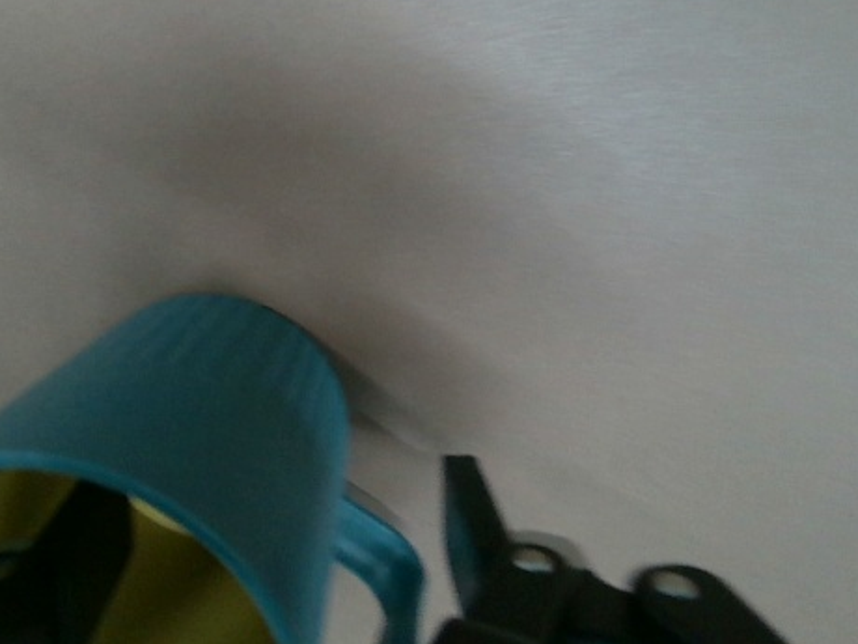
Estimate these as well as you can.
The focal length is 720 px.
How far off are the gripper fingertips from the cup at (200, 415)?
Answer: 1.7 inches
